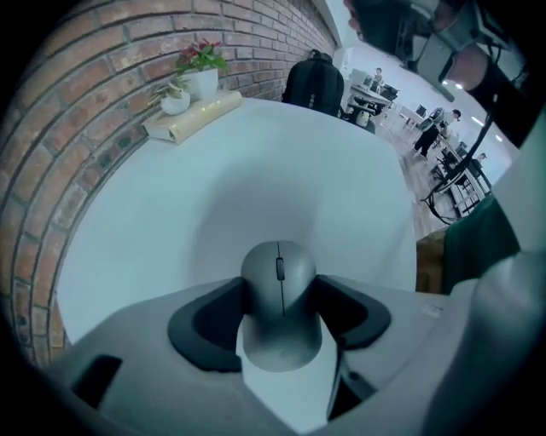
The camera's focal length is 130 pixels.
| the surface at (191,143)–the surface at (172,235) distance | 7.4 inches. |
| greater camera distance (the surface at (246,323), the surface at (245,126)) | The surface at (245,126). |
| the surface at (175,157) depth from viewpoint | 7.4 inches. |
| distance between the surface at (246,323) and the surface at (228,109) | 16.4 inches. |
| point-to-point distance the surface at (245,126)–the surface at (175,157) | 6.0 inches. |
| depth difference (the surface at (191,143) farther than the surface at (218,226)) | 2.6 inches. |
